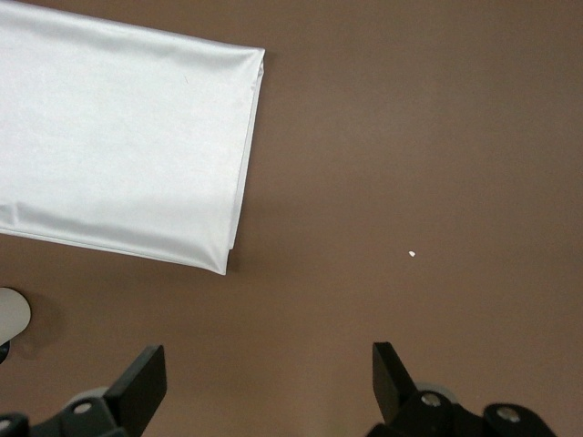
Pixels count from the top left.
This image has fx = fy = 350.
Where in the image do you see the cloth, and how far from the camera (in cm)?
(x=118, y=136), 54.3 centimeters

What is the depth value of the surface at (x=178, y=94)? I need it in cm.
53.3

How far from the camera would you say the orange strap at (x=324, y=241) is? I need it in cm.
not in frame

How far into the scene is the surface at (x=434, y=138), counting from the camera? I need it in cm.
54.7

